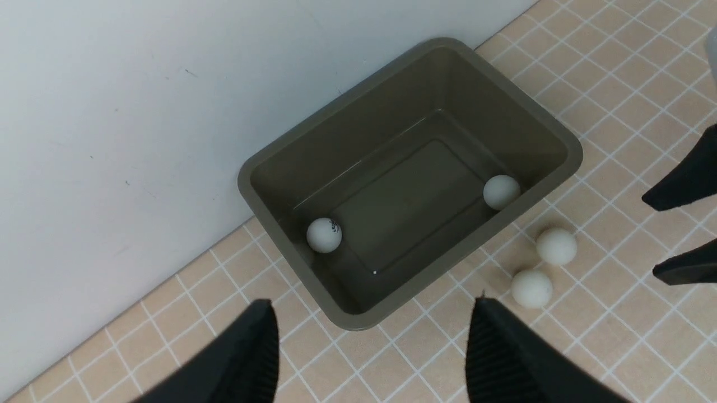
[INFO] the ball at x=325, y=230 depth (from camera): 556 millimetres
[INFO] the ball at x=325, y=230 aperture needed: 39 millimetres
